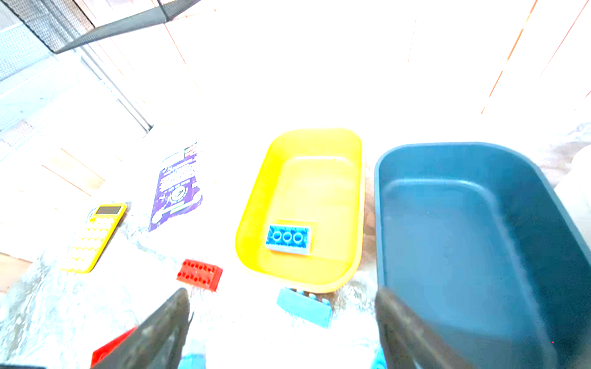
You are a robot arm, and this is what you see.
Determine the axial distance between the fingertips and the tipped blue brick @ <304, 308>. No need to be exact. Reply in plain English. Along where the gripper points, the separation between its tips and the tipped blue brick @ <304, 308> is 87 mm.
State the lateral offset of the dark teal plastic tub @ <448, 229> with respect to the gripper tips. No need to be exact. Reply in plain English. The horizontal offset in the image from the tool tip to the dark teal plastic tub @ <448, 229> is 221 mm right.
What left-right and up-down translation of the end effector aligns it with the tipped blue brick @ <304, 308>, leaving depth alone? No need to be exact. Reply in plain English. To point right at the tipped blue brick @ <304, 308>, I need to shift 28 mm right and 141 mm down.
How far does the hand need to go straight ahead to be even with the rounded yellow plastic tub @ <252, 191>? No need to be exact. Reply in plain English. Along where the gripper points, the separation between its tips and the rounded yellow plastic tub @ <252, 191> is 213 mm.
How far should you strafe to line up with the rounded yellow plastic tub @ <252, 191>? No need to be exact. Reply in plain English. The horizontal offset in the image from the tool tip to the rounded yellow plastic tub @ <252, 191> is 40 mm left.
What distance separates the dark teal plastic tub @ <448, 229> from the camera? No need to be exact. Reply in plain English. The scene depth at the dark teal plastic tub @ <448, 229> is 268 mm.
